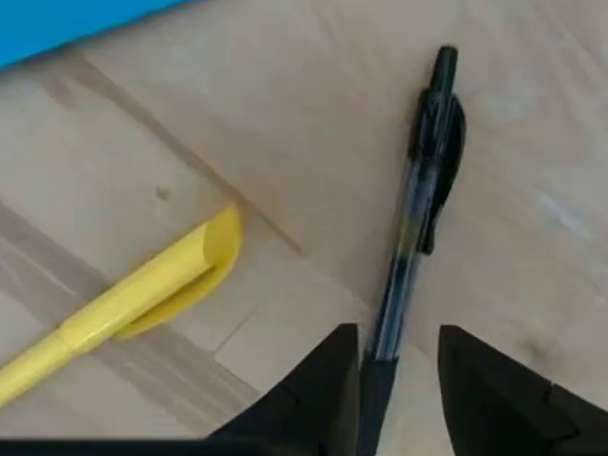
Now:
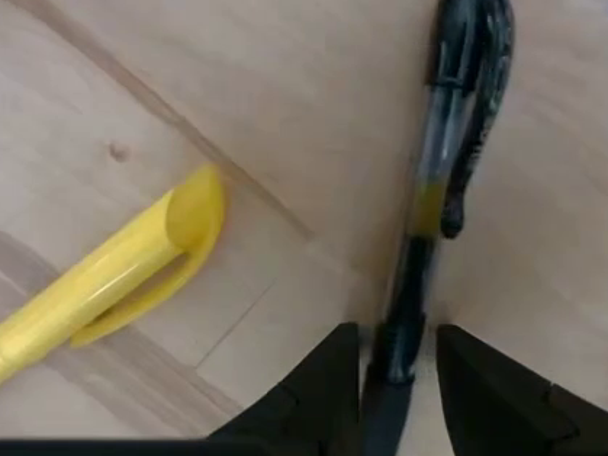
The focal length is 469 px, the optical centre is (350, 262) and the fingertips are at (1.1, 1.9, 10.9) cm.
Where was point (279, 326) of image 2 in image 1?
[281, 322]
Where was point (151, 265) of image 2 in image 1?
[187, 275]
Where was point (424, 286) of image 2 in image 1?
[405, 293]
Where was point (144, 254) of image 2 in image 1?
[184, 268]
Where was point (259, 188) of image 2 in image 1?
[267, 221]
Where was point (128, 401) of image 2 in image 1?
[157, 382]
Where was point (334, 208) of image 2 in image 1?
[322, 236]
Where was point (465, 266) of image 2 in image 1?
[425, 278]
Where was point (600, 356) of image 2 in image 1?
[511, 339]
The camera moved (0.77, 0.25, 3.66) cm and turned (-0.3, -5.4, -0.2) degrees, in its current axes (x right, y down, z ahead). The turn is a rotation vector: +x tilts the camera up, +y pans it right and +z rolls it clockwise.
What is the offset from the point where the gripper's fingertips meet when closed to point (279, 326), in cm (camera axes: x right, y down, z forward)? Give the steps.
Match in image 1: (281, 322)
Lens distortion: small
With the camera's turn undone = (281, 322) rotated by (0.3, 5.4, 0.2) degrees = (326, 319)
Parallax in x = 326 - 279 = 47 px
Pixels from centre = 326 - 350 = -24 px
Depth = (focal length · move right - pixels from centre · move ahead) / parallax = (469 · 0.77 - (-24) · 3.66) / 47 = (361.13 - (-87.84)) / 47 = 448.97 / 47 = 9.6 cm
Right of the camera = (x - centre x) · depth / focal length = (279 - 350) · 9.6 / 469 = -1.5 cm
Down from the camera = (y - centre y) · depth / focal length = (326 - 262) · 9.6 / 469 = 1.3 cm
Offset = (right, down, depth) - fingertips = (-1.5, 1.3, 9.6) - (1.1, 1.9, 10.9) = (-2.6, -0.6, -1.3) cm
Between the fingers? maybe
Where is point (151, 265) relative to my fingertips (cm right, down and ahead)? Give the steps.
Match in image 1: (187, 275)
Lens distortion: small
With the camera's turn undone = (187, 275) rotated by (0.3, 5.4, 0.2) degrees = (235, 272)
Parallax in x = 235 - 151 = 84 px
Pixels from centre = 235 - 350 = -115 px
Depth = (focal length · move right - pixels from centre · move ahead) / parallax = (469 · 0.77 - (-115) · 3.66) / 84 = (361.13 - (-420.9)) / 84 = 782.03 / 84 = 9.3 cm
Right of the camera = (x - centre x) · depth / focal length = (151 - 350) · 9.3 / 469 = -3.9 cm
Down from the camera = (y - centre y) · depth / focal length = (265 - 262) · 9.3 / 469 = 0.1 cm
Offset = (right, down, depth) - fingertips = (-3.9, 0.1, 9.3) - (1.1, 1.9, 10.9) = (-5.0, -1.8, -1.6) cm
Between the fingers? no
